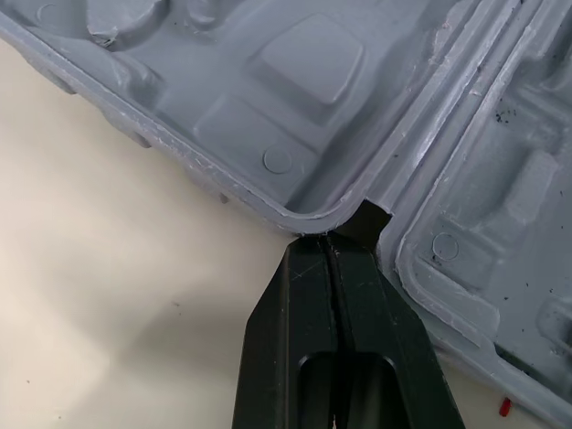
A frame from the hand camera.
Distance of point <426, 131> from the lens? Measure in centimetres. 9.5 centimetres from the camera.
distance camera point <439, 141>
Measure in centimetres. The camera is 9.6 centimetres from point <439, 141>.
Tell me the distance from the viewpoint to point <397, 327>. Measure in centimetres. Approximately 6.0 centimetres.
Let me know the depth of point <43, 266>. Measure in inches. I'd say 3.7 inches.
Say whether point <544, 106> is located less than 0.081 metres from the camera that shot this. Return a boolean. False
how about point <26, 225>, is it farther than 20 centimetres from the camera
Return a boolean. False
